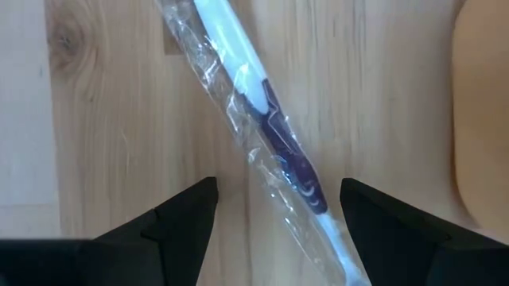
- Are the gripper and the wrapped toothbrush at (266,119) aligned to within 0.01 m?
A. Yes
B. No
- B. No
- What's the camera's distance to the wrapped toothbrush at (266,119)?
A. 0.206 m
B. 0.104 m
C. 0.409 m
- B. 0.104 m
